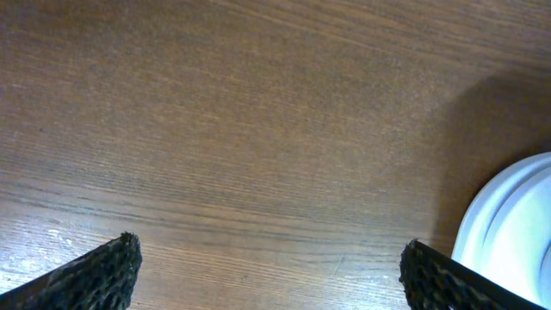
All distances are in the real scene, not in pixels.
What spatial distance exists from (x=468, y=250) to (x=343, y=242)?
9.1 centimetres

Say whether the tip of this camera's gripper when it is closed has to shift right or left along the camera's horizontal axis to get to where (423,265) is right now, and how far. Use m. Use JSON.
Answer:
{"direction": "right", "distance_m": 0.046}

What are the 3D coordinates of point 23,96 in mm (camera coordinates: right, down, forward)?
(-174, -40, 191)

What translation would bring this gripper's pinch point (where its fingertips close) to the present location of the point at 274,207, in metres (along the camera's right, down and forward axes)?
(0.000, 0.005, 0.117)

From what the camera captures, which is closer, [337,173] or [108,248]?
[108,248]

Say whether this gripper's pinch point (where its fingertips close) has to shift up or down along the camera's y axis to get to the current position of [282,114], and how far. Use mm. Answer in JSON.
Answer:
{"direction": "up", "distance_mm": 63}

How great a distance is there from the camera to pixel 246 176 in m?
0.208

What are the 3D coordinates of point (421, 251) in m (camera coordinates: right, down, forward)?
(0.046, 0.030, 0.088)

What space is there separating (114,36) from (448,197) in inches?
10.85

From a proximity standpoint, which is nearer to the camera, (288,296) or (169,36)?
(169,36)

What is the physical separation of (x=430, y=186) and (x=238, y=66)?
0.568 ft

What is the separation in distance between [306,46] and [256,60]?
3.7 centimetres

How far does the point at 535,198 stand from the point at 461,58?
0.361 feet

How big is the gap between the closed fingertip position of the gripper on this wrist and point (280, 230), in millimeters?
122

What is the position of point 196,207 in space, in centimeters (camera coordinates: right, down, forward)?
(-5.9, 3.9, 20.8)

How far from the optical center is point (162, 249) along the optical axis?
210 millimetres

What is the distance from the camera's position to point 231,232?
21.2cm

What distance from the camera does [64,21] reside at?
0.187 metres

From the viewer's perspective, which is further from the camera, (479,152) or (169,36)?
(479,152)

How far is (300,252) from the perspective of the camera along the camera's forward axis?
218mm

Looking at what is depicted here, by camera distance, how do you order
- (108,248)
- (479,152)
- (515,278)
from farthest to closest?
(479,152), (515,278), (108,248)

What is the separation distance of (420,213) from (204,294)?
0.596 ft

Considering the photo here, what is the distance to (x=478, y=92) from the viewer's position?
0.701ft

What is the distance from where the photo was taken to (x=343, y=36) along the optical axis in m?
0.202

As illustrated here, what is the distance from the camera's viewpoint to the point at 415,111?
0.212 metres

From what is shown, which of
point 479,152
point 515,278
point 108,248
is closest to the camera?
point 108,248

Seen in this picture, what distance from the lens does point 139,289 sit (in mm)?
212
